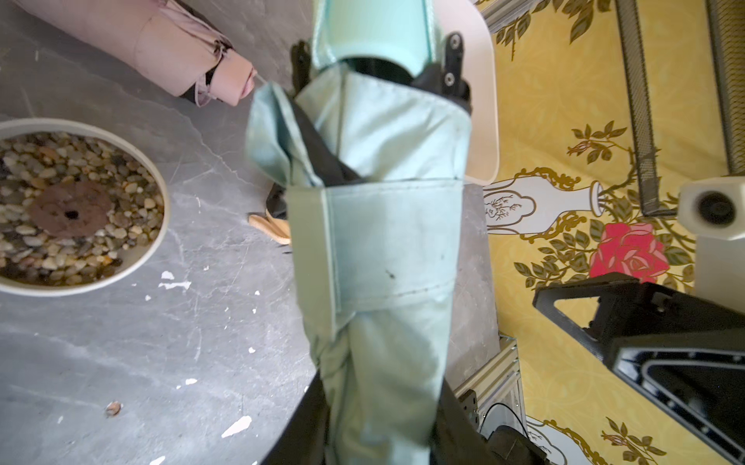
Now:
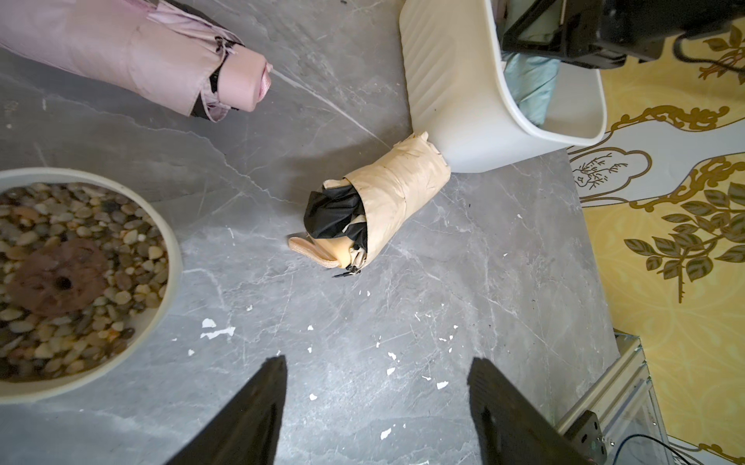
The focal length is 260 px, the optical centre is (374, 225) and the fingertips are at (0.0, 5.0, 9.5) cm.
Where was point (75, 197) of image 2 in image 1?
[90, 148]
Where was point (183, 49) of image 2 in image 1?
[186, 44]
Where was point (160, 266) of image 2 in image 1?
[152, 215]
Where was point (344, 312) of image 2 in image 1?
[288, 284]
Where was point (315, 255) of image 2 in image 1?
[271, 232]
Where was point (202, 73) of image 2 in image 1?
[200, 68]
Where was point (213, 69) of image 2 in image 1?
[210, 67]
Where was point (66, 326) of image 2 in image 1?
[71, 248]
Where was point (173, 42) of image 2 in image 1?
[178, 36]
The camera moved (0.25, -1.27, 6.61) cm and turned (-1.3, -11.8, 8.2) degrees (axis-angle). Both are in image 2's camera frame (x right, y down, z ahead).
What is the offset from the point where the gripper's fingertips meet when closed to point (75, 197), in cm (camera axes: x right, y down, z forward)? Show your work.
In image 1: (90, 148)
Lens distortion: small
With the camera's turn undone = (90, 148) rotated by (1.3, 11.8, -8.2) degrees = (179, 186)
Disparity in x = 179 − 75 = 104 px
Pixels from centre = 179 − 374 = -195 px
Depth = (focal length × move right − pixels from centre × move ahead) / disparity = (260 × 0.25 − (-195) × 6.61) / 104 = (65 − (-1288.95)) / 104 = 1353.95 / 104 = 13.0 cm
Right of the camera = (x − centre x) × depth / focal length = (75 − 374) × 13.0 / 260 = -14.9 cm
Down from the camera = (y − centre y) × depth / focal length = (197 − 225) × 13.0 / 260 = -1.4 cm
From the fingertips = (right, down, depth) − fingertips = (-14.9, -1.4, 13.0) − (0.0, 5.0, 9.5) = (-14.9, -6.4, 3.5) cm
Between the fingers? no
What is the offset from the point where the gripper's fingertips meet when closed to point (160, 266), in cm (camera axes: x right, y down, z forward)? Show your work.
In image 1: (152, 215)
Lens distortion: small
With the camera's turn undone = (152, 215) rotated by (1.3, 11.8, -8.2) degrees = (232, 235)
Disparity in x = 232 − 160 = 72 px
Pixels from centre = 232 − 374 = -142 px
Depth = (focal length × move right − pixels from centre × move ahead) / disparity = (260 × 0.25 − (-142) × 6.61) / 72 = (65 − (-938.62)) / 72 = 1003.62 / 72 = 13.9 cm
Right of the camera = (x − centre x) × depth / focal length = (160 − 374) × 13.9 / 260 = -11.4 cm
Down from the camera = (y − centre y) × depth / focal length = (266 − 225) × 13.9 / 260 = 2.2 cm
From the fingertips = (right, down, depth) − fingertips = (-11.4, 2.2, 13.9) − (0.0, 5.0, 9.5) = (-11.4, -2.8, 4.4) cm
Between the fingers? no
